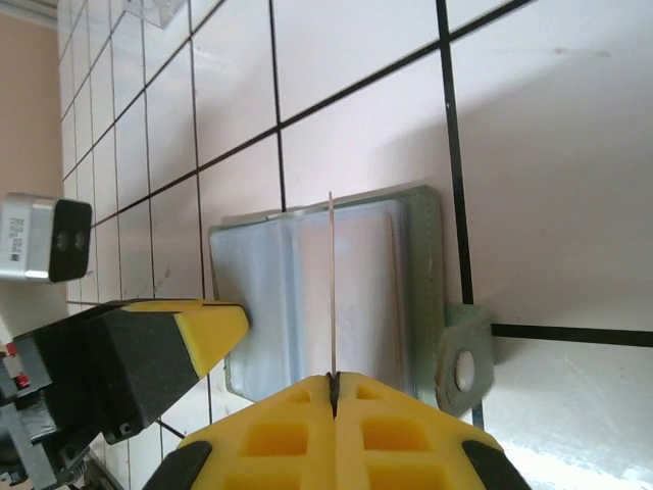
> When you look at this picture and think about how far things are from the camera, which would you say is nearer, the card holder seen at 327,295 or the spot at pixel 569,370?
The spot at pixel 569,370
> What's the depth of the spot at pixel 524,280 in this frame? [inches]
4.8 in
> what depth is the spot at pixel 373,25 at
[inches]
6.4 in
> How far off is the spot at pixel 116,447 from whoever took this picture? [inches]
17.9 in
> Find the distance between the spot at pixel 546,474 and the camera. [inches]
4.6 in
